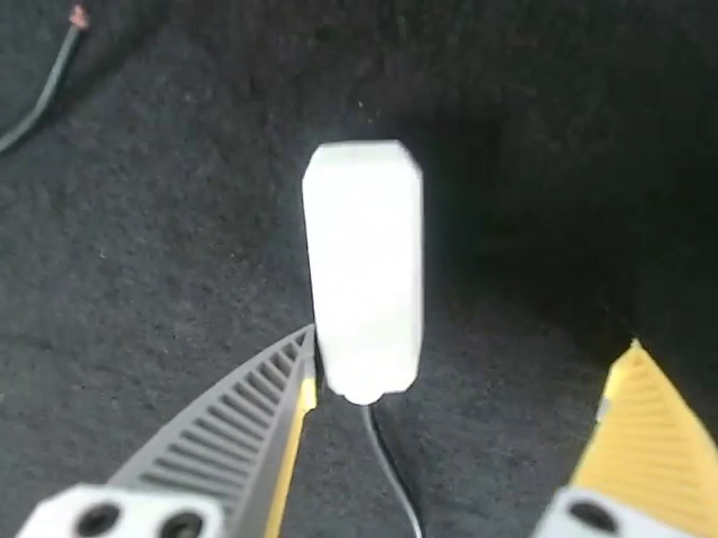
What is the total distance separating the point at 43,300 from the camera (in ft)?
0.474

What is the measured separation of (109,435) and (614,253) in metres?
0.147

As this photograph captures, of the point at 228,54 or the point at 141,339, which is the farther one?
the point at 141,339

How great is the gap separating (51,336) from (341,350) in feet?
0.303

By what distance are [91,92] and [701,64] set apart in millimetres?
134

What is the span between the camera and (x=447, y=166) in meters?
0.115

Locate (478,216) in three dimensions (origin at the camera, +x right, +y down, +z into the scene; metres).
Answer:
(0.030, -0.010, 0.117)

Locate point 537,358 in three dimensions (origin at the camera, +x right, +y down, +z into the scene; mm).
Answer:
(46, 23, 124)

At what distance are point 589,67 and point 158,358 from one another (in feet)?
0.419

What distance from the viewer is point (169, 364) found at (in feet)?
0.470

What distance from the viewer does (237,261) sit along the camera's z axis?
0.428 feet

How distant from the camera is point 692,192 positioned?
0.108m

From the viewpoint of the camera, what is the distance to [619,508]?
0.227ft

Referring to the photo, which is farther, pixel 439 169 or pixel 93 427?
pixel 93 427

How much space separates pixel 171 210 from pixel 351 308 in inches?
2.22

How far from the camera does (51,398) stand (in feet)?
0.506

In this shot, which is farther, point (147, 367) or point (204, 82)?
point (147, 367)

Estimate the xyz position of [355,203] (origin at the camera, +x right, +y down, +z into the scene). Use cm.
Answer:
(0.2, -1.1, 9.7)

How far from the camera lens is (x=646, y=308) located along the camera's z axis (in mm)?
116

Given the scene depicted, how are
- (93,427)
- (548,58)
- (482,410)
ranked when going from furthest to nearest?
1. (93,427)
2. (482,410)
3. (548,58)

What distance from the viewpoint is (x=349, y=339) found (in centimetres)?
10.8

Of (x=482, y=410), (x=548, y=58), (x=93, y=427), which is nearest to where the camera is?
(x=548, y=58)

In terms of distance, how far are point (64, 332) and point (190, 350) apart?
0.125 ft
